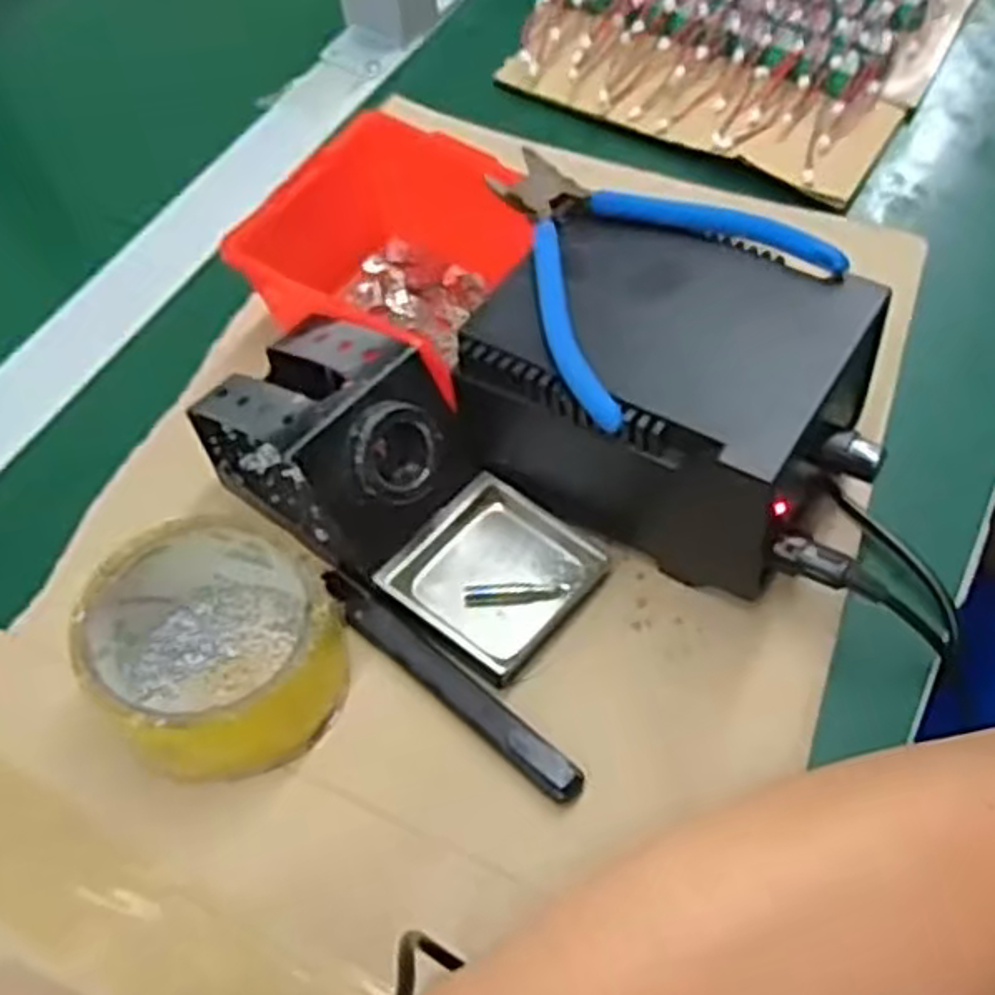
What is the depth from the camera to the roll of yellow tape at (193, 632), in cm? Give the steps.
Opposite edges: (69, 648), (348, 648)
Real span across the line of sight: about 10.4 cm
Span in the image = 348 - 69 = 279 px
Focal length: about 1040 px
Depth = focal length * real span / span in the image = 1040 * 10.4 / 279 = 38.8 cm
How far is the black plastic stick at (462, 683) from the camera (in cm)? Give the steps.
Opposite edges: (326, 576), (578, 796)
Real span across the line of sight: about 12.9 cm
Span in the image = sqrt((578 - 326)^2 + (796 - 576)^2) = 335 px
Depth = focal length * real span / span in the image = 1040 * 12.9 / 335 = 40.0 cm
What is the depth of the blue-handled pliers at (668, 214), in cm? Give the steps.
Opposite edges: (589, 422), (841, 250)
Real span across the line of sight: about 12.1 cm
Span in the image = sqrt((841 - 589)^2 + (422 - 250)^2) = 305 px
Depth = focal length * real span / span in the image = 1040 * 12.1 / 305 = 41.3 cm
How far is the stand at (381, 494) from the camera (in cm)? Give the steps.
Opposite edges: (233, 375), (536, 654)
Real span across the line of sight: about 16.4 cm
Span in the image = sqrt((536 - 233)^2 + (654 - 375)^2) = 412 px
Depth = focal length * real span / span in the image = 1040 * 16.4 / 412 = 41.4 cm
